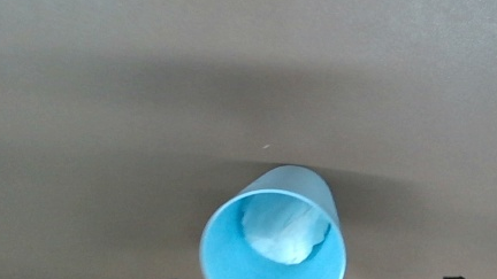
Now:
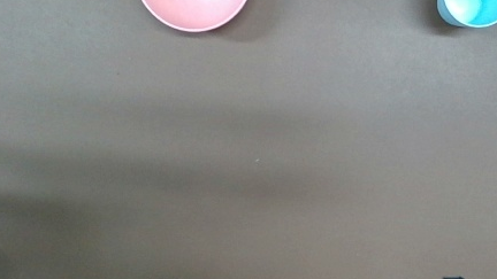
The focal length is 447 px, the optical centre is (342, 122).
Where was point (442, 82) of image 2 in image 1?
out of view
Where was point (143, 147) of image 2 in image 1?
[59, 120]
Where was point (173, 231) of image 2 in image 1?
[118, 266]
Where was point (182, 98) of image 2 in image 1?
[123, 29]
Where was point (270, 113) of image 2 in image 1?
[288, 59]
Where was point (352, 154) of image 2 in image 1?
[441, 139]
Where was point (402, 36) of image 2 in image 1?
out of view
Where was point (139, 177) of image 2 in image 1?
[56, 173]
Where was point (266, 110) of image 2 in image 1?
[280, 55]
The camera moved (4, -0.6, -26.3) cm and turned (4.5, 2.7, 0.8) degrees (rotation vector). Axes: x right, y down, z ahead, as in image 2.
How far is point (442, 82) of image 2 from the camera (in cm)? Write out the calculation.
Same point in image 1: out of view, so can't triangulate
Estimated depth ≈ 55.1 cm
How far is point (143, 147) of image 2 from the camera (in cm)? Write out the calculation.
Same point in image 1: (59, 120)
Lens distortion: small
With the camera's turn undone = (59, 120) rotated by (-4.5, -2.7, -0.8) degrees = (28, 160)
Shift in x = 28 − 143 = -115 px
Pixels from centre = 28 − 342 = -314 px
Depth = (focal length × move right − pixels from centre × move ahead) / shift = (447 × 4 − (-314) × (-26.3)) / (-115) = (1788 − 8258.2) / (-115) = -6470.2 / (-115) = 56.3 cm
